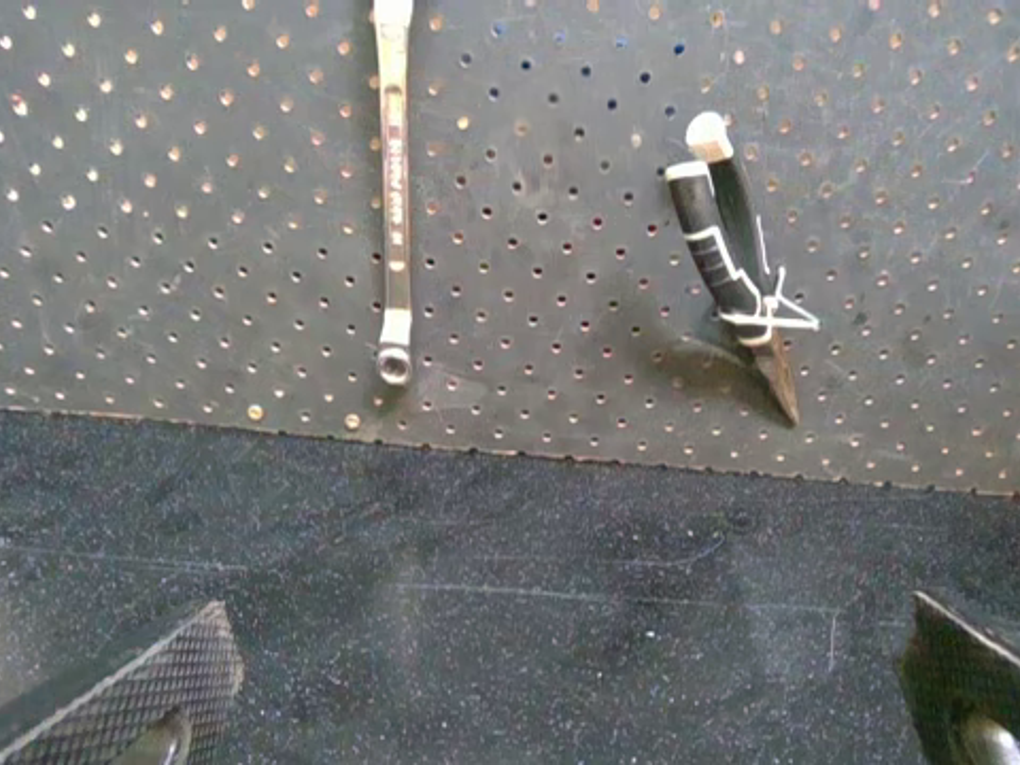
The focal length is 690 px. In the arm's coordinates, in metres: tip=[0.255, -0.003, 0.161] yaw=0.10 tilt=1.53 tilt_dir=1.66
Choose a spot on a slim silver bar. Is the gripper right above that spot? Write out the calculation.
Slim silver bar: pixel (392, 194)
Spot straight below the gripper: below the image
Gap right in the image: about -0.085 m
Gap up in the image: about 0.241 m
Image right, in the arm's axes = (cos(yaw), sin(yaw)) = (cos(0.10), sin(0.10)) = (0.995, 0.100)
Image up, in the arm's axes = (-sin(yaw), cos(yaw)) = (-0.100, 0.995)
Move = gap right * image right + gap up * image up = -0.085 * (0.995, 0.100) + 0.241 * (-0.100, 0.995) = (-0.109, 0.231) m
Target = tip + move = (0.255, -0.003) + (-0.109, 0.231) = (0.146, 0.228) m
Length of the move = sqrt((-0.109)^2 + 0.231^2) = 0.255 m
Lined up (within 0.02 m)? 0.255 >= 0.02, so no
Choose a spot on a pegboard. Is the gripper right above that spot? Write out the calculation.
Pegboard: pixel (991, 236)
Spot straight below the gripper: below the image
Gap right in the image: about 0.196 m
Gap up in the image: about 0.265 m
Image right, in the arm's axes = (cos(yaw), sin(yaw)) = (cos(0.10), sin(0.10)) = (0.995, 0.100)
Image up, in the arm's axes = (-sin(yaw), cos(yaw)) = (-0.100, 0.995)
Move = gap right * image right + gap up * image up = 0.196 * (0.995, 0.100) + 0.265 * (-0.100, 0.995) = (0.169, 0.283) m
Target = tip + move = (0.255, -0.003) + (0.169, 0.283) = (0.424, 0.280) m
Length of the move = sqrt(0.169^2 + 0.283^2) = 0.330 m
Lined up (within 0.02 m)? 0.330 >= 0.02, so no
